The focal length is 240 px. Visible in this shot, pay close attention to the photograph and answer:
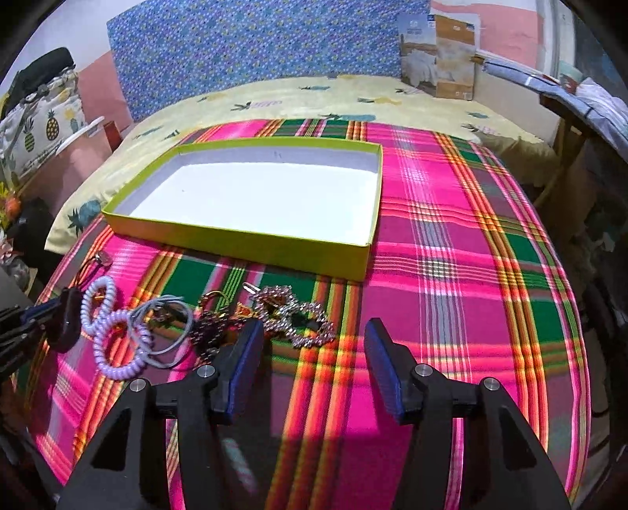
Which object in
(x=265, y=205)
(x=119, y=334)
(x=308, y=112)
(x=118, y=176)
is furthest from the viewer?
(x=308, y=112)

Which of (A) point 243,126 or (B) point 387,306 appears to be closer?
(B) point 387,306

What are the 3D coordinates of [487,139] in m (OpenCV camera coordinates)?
(0.559, -0.397, 0.543)

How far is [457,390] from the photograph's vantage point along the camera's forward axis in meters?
0.062

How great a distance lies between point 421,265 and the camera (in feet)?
0.530

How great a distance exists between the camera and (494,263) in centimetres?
15.8

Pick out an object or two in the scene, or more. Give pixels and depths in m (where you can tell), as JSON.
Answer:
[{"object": "shallow yellow-green box", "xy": [251, 239], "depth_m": 0.149}, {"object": "grey hair tie", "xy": [167, 326]}]

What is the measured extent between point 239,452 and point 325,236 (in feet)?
0.514

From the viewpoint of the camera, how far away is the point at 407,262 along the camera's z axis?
0.537 feet

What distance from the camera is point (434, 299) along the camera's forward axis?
144 mm

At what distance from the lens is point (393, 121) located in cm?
57.7

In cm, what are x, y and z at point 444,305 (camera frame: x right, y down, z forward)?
(8.7, 2.8, 14.1)

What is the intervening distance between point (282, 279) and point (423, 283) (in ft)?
0.316

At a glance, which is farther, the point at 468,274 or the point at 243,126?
the point at 243,126

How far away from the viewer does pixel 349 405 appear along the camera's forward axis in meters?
0.108

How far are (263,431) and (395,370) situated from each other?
7.7cm

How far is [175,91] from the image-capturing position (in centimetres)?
97.5

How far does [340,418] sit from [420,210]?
0.591ft
